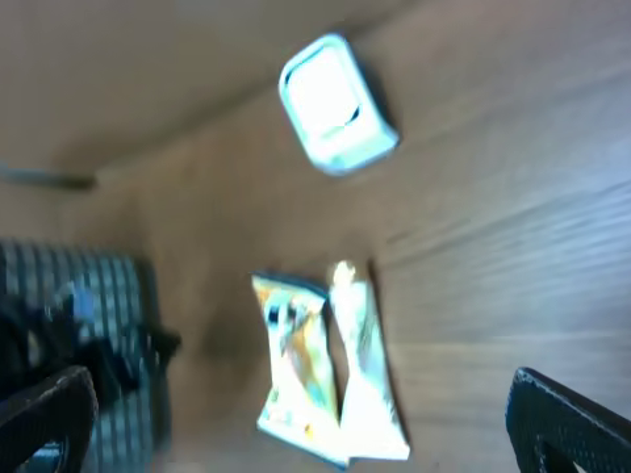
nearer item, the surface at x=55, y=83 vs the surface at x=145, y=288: surface at x=55, y=83
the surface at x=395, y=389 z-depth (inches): 19
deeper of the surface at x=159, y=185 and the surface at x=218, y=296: surface at x=159, y=185
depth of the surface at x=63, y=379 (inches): 3
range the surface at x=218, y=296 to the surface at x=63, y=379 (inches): 23
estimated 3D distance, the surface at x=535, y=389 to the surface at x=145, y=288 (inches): 29
